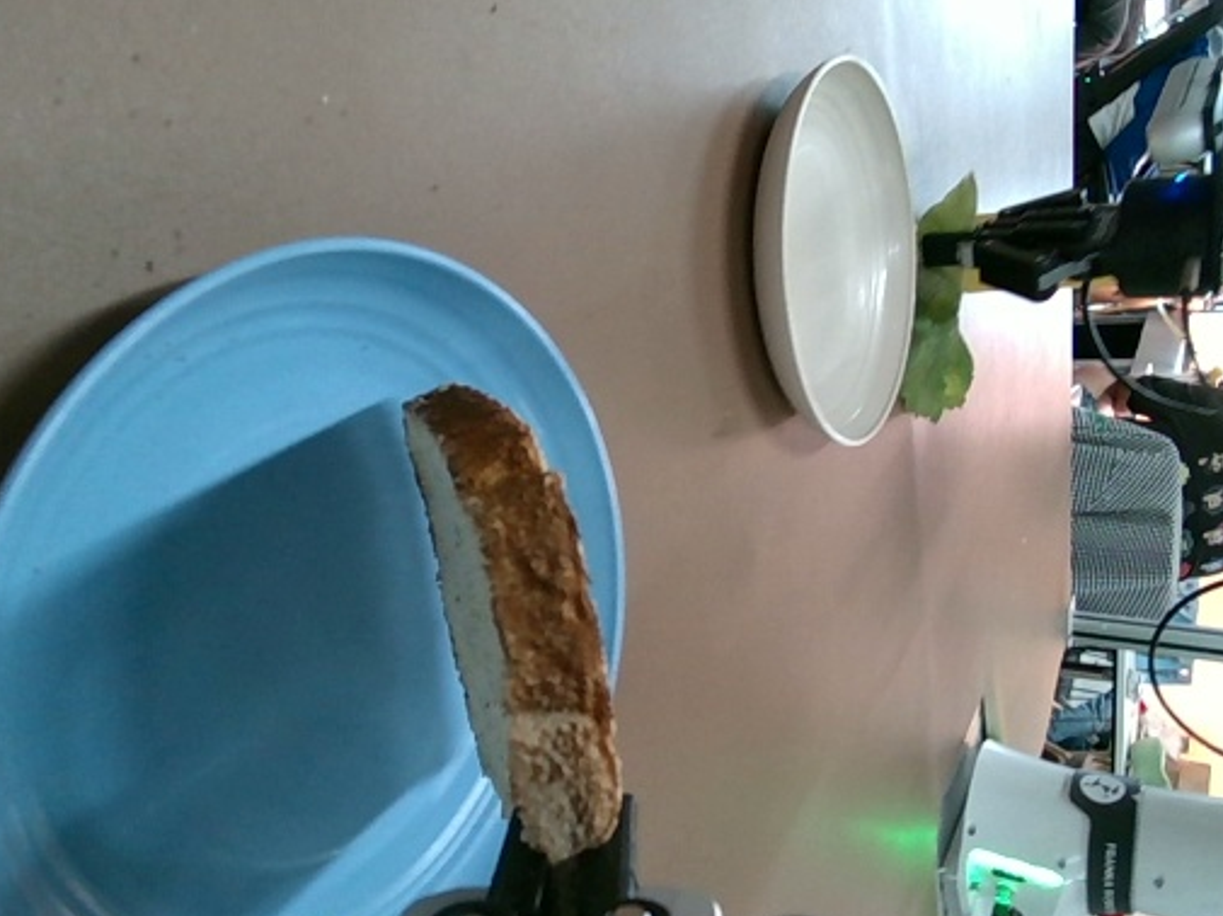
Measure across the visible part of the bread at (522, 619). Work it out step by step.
Actual span ≈ 7.9 cm
Endpoints: (471, 388), (575, 854)
Span in pixels = √((575 − 471)² + (854 − 388)²) = 477 px
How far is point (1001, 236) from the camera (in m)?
0.59
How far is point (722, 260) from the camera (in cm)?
42.5
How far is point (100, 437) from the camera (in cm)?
18.5
